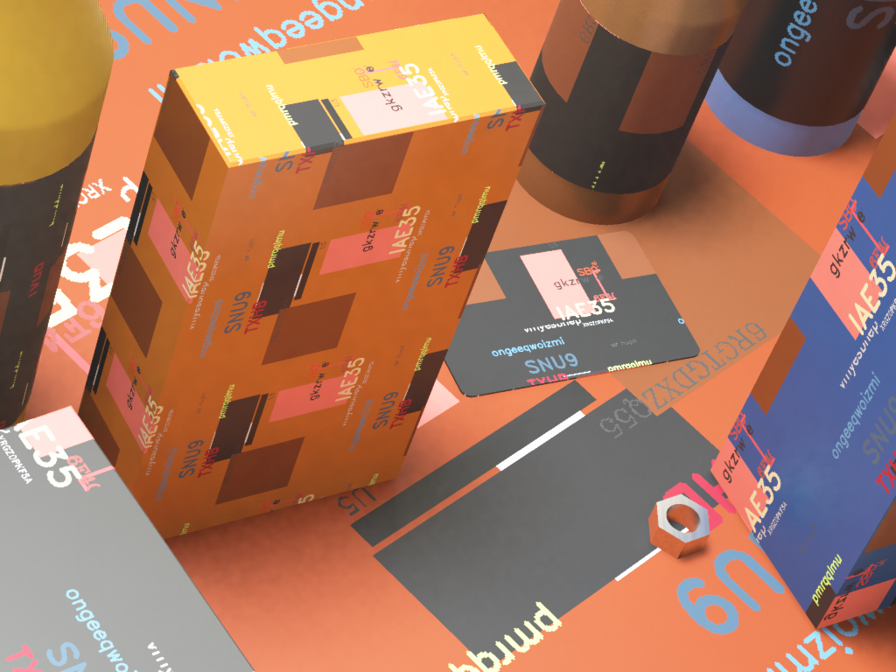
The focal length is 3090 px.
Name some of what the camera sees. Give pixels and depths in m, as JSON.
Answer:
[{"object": "card", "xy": [564, 316], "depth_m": 0.976}, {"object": "nut", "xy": [684, 516], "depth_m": 0.931}]

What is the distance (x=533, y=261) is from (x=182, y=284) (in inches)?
8.57

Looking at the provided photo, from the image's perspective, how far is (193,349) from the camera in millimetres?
810

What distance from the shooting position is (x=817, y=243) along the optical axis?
1.03 m

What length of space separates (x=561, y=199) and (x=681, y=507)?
0.13m

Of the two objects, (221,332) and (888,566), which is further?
(888,566)

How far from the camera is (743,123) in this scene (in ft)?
3.45

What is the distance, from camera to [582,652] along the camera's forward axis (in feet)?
2.92

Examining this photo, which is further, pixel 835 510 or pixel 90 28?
pixel 835 510

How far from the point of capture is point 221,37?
3.348ft

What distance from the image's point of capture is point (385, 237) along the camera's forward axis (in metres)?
0.81

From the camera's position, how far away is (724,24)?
95.1 cm

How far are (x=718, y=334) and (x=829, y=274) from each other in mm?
117

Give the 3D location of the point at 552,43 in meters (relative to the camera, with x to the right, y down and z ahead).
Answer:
(0.033, -0.093, 0.979)

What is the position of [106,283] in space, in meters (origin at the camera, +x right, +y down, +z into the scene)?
(-0.103, -0.016, 0.937)

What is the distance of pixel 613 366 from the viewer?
3.175ft

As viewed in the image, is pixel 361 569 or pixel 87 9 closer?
pixel 87 9

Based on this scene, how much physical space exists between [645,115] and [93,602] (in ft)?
0.96
